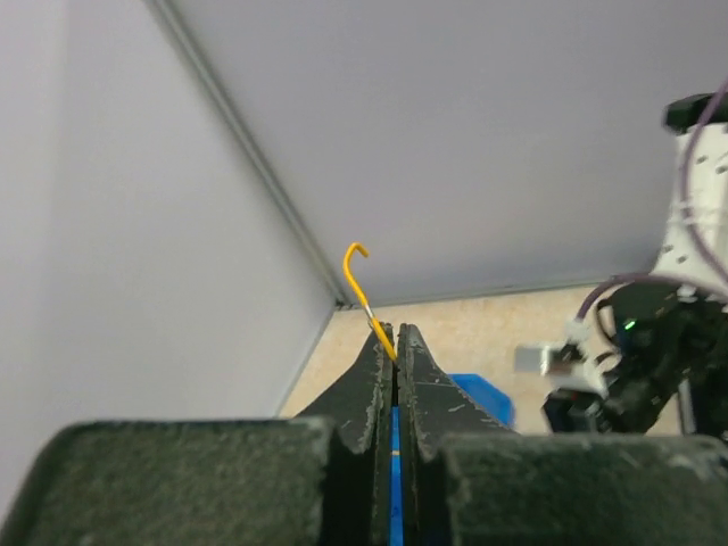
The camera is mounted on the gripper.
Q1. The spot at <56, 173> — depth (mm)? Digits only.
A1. 724

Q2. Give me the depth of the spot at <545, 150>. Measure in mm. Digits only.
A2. 825

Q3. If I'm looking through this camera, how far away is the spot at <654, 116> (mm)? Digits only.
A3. 726

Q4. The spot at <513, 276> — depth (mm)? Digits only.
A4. 1031

